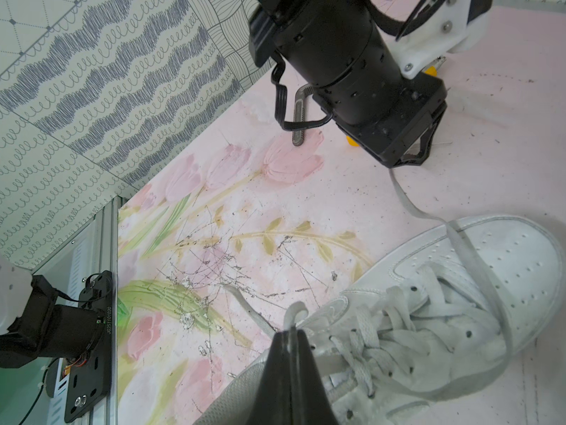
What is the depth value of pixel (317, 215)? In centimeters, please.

30.0 centimeters

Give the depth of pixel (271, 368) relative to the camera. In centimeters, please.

7.4 centimeters

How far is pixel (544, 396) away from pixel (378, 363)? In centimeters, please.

13.3 centimeters

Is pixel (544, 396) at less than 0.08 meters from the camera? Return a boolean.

false

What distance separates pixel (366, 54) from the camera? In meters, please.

0.158 meters

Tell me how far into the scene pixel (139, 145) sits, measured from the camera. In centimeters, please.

54.2 centimeters

